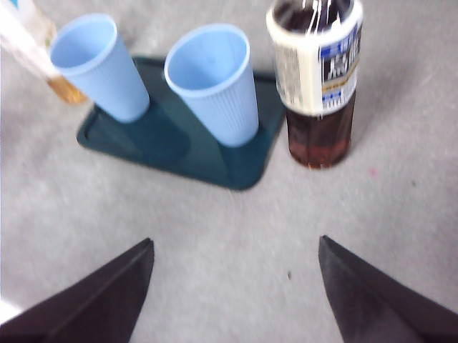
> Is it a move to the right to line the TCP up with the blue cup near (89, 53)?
No
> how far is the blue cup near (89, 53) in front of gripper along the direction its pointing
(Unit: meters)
0.309
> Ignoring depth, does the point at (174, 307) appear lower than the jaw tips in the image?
Yes
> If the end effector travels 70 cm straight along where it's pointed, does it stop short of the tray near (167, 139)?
No
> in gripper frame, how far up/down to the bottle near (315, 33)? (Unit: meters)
0.079 up
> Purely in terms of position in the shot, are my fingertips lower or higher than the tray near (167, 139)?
Lower
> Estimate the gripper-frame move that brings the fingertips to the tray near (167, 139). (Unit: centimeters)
8.4 to the left / 3.8 down / 28.7 forward
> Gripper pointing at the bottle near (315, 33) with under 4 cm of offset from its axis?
No
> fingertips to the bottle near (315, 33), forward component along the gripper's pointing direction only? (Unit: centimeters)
12.0
